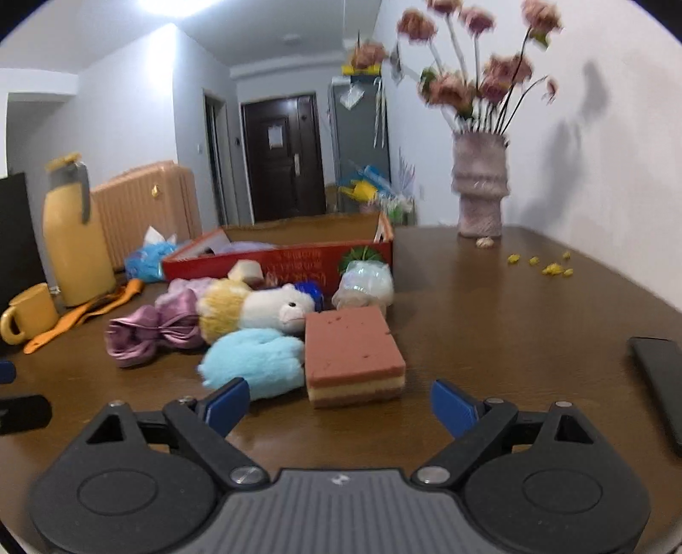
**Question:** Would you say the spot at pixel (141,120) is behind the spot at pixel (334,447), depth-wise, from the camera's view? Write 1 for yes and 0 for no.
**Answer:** 1

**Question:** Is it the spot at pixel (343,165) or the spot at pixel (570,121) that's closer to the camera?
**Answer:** The spot at pixel (570,121) is in front.

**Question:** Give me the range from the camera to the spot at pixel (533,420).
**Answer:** It's 7.9 cm away.

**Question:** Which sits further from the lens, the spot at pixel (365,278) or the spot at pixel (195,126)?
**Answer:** The spot at pixel (195,126) is further.

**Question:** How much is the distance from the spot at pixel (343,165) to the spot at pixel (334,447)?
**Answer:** Best guess: 314.6 cm.

